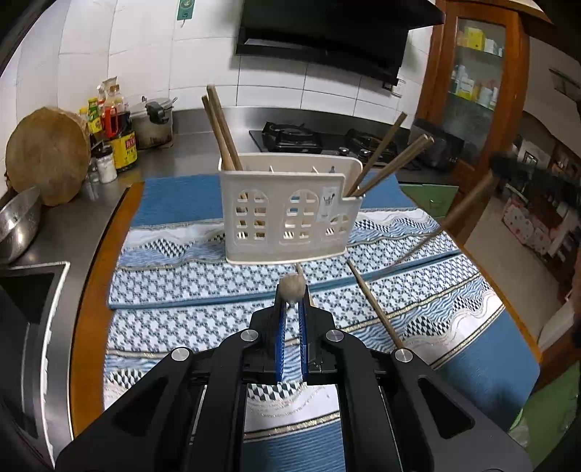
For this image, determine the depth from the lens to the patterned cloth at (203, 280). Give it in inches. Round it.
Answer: 11
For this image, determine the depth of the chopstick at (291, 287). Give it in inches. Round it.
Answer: 4
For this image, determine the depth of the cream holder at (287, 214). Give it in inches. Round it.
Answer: 11
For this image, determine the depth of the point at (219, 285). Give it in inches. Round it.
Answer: 11
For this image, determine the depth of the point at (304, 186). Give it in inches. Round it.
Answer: 10
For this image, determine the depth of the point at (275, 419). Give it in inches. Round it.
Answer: 7
